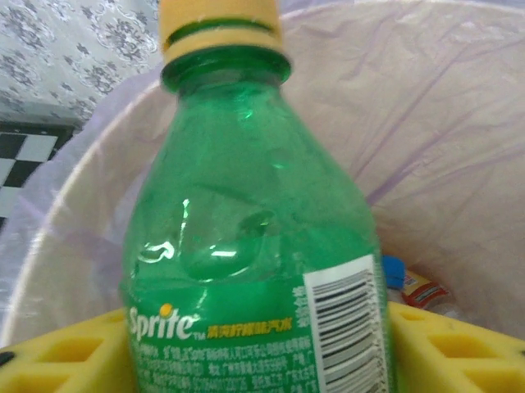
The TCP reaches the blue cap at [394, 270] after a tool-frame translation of 0.090m to the right, 0.069m down and 0.109m forward.
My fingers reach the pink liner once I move 0.100m to the right, 0.033m up and 0.110m forward.
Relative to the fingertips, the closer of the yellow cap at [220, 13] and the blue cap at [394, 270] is the yellow cap.
